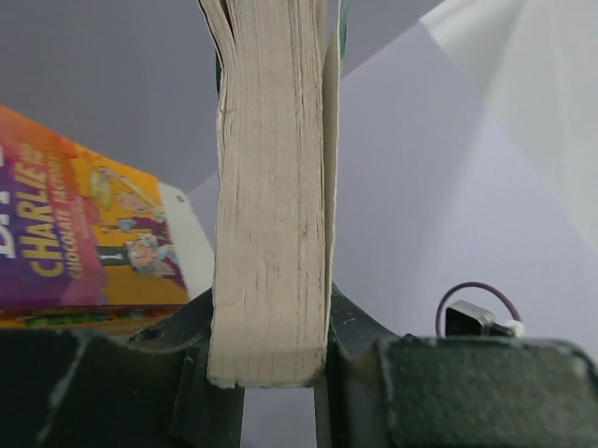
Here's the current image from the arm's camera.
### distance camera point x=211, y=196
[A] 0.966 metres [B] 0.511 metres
A

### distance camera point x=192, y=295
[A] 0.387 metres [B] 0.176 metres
A

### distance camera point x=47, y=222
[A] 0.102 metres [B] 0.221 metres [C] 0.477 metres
B

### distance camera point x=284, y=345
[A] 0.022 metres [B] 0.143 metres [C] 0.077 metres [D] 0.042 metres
C

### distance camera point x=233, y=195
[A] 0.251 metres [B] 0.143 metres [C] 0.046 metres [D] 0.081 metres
D

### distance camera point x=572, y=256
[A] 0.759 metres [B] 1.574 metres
A

